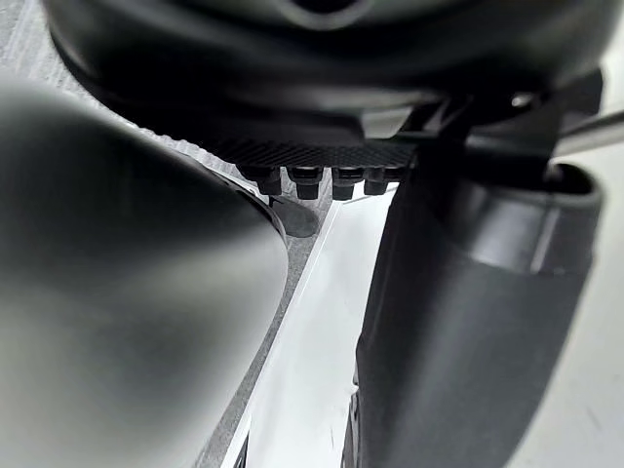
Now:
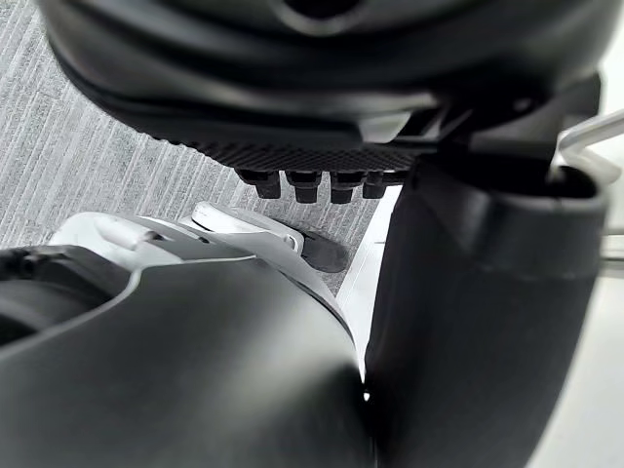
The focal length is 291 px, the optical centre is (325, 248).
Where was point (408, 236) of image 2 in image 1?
on the gripper
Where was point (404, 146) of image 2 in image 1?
on the gripper
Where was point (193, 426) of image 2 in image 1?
[51, 261]
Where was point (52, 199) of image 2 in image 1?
hidden
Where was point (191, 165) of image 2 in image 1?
hidden
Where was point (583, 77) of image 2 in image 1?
on the gripper
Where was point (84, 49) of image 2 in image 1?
on the gripper
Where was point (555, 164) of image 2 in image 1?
on the gripper
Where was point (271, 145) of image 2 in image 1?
on the gripper
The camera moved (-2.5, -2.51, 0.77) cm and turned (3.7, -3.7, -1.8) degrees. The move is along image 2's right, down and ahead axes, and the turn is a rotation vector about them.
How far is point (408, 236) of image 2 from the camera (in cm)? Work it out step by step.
In image 1: it moves with the camera, so can't triangulate
Estimated depth ~ 6.1 cm
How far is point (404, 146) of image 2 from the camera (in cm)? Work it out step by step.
In image 1: it moves with the camera, so can't triangulate
Estimated depth ~ 6.2 cm
